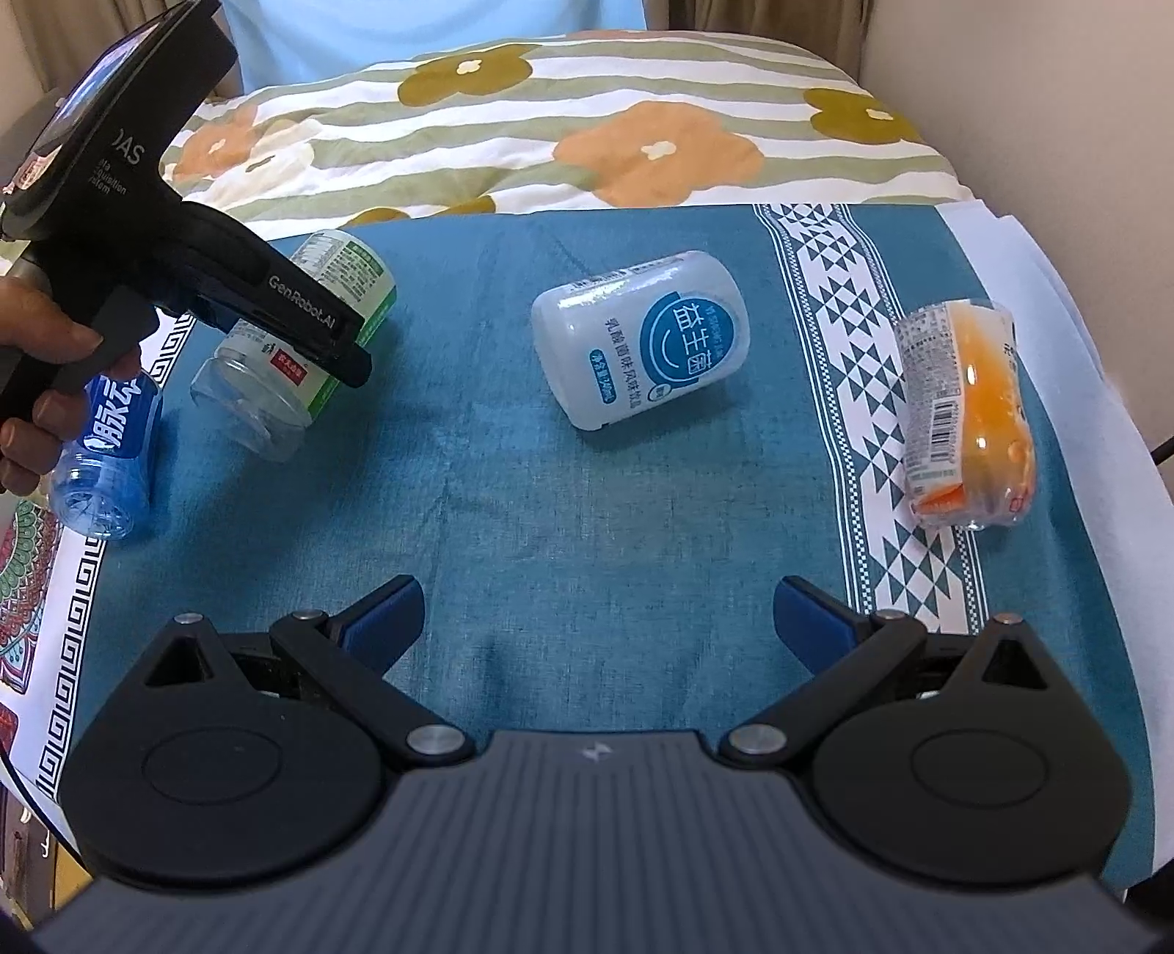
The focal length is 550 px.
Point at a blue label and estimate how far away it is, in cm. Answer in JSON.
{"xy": [687, 336], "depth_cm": 20.2}
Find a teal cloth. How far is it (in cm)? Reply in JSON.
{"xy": [601, 577], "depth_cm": 20.8}
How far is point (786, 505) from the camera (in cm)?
21.8
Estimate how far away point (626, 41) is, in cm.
86.5
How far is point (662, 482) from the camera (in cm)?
22.6
